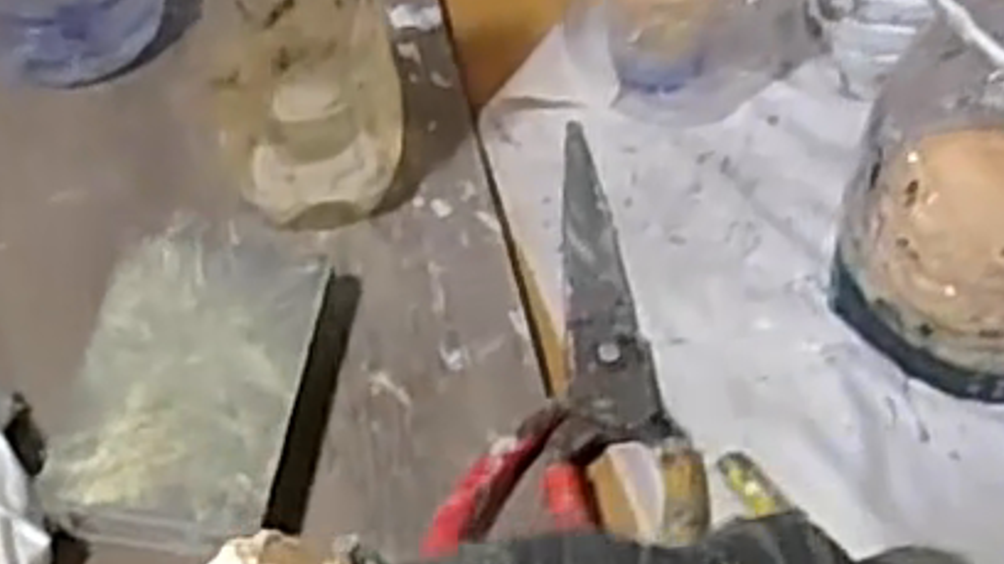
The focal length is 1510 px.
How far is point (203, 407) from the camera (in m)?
0.458
